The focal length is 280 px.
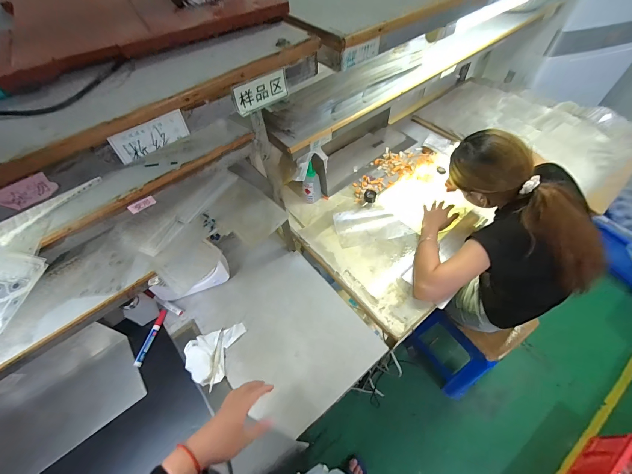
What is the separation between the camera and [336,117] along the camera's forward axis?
625 millimetres

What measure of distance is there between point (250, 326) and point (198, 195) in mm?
352

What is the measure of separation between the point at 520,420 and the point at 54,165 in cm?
176.2

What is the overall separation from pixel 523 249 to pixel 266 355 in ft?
2.272

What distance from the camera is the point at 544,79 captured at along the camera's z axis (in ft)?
3.976

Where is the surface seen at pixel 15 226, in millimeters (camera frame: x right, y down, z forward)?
(-407, -14, 380)

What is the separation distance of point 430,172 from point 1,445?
135.0cm

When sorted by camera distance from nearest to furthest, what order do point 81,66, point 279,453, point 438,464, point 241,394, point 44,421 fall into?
point 81,66 < point 241,394 < point 279,453 < point 44,421 < point 438,464

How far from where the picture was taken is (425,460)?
45.30 inches

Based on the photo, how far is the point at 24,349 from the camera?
0.461m

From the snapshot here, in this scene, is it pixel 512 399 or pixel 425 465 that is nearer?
pixel 425 465

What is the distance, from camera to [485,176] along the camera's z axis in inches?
27.96

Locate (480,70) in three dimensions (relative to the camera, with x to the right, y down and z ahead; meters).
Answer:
(0.875, -0.885, 1.489)

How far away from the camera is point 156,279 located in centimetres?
55.7

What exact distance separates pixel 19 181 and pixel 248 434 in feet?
1.454

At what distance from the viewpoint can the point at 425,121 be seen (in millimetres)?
1205

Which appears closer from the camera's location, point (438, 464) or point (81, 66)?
point (81, 66)

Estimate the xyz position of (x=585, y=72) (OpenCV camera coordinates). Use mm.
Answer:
(1169, -714, 1216)

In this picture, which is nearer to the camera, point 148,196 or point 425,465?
point 148,196

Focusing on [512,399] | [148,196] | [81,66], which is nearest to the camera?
[81,66]

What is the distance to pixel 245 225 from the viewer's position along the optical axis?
1.937 feet

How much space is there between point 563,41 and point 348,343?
5.207 feet

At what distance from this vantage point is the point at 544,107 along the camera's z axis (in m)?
1.157
